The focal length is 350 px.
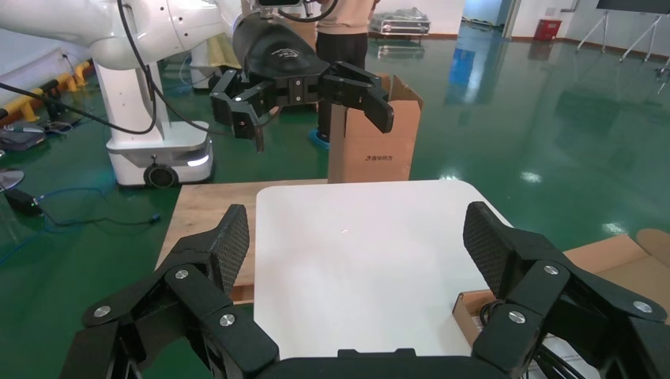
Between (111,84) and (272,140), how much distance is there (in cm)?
123.2

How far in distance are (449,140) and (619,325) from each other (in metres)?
2.80

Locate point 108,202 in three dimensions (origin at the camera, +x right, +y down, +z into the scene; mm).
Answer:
(-1367, 55, 2045)

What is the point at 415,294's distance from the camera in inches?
23.63

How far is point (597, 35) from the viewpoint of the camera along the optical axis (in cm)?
522.9

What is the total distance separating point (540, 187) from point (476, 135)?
30.35 inches

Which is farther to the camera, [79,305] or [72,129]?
[72,129]

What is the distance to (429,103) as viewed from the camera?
3.39 meters

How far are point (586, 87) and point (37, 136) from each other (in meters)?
5.36

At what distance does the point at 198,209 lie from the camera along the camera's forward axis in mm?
1862

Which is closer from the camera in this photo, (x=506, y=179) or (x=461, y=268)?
(x=461, y=268)

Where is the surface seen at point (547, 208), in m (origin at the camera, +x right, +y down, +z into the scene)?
(1.229, 0.086, 2.004)

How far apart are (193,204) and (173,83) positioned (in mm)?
2530

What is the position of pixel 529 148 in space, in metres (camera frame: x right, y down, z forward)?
(1.473, -0.341, 2.621)

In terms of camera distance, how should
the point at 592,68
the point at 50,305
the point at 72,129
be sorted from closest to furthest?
the point at 50,305 → the point at 72,129 → the point at 592,68

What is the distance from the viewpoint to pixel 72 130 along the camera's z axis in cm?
290.3

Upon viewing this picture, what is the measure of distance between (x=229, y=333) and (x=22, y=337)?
71.02 inches

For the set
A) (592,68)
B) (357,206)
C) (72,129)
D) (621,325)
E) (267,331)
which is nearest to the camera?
(621,325)

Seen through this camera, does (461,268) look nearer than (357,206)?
Yes

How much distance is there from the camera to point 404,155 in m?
1.29

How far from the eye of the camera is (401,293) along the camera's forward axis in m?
0.60

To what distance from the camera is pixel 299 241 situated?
709 mm

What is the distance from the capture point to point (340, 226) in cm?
75.1
